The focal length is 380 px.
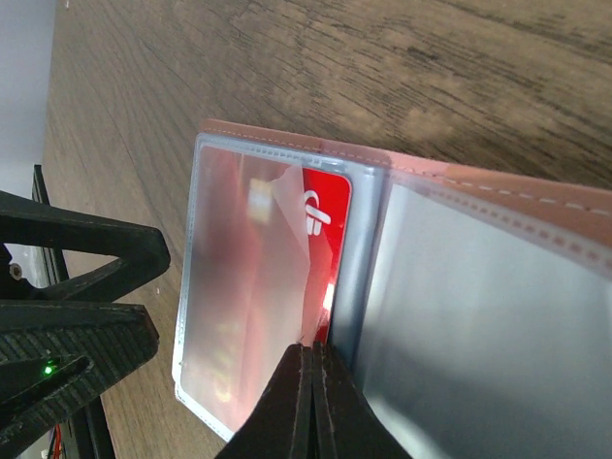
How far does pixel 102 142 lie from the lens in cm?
25.7

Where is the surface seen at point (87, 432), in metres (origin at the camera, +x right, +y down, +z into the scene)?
(-0.176, 0.163, 0.301)

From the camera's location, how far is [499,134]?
0.224 ft

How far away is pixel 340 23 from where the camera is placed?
0.314 feet

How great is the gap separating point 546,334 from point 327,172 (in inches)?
2.08

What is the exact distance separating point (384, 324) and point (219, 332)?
60 millimetres

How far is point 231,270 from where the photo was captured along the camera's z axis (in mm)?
114

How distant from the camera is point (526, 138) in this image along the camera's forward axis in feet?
0.213

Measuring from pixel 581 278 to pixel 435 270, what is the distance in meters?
0.023

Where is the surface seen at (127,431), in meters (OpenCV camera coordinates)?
(-0.112, 0.127, 0.234)

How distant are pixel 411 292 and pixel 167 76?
156 millimetres

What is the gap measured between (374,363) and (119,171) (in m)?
0.206

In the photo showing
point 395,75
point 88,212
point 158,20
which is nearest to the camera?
point 395,75

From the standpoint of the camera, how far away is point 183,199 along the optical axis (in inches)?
6.51

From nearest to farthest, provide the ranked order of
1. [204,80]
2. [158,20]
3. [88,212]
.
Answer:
[204,80] → [158,20] → [88,212]

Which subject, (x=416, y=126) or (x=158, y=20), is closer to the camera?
(x=416, y=126)

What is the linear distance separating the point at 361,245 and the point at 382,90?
3.6cm

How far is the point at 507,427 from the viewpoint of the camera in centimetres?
6.2

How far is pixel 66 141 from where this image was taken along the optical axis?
0.345m

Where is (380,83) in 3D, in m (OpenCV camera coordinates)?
(0.017, -0.034, 0.087)

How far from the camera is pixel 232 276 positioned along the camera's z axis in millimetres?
113

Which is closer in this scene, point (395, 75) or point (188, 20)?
point (395, 75)

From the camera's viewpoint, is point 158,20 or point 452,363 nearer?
point 452,363
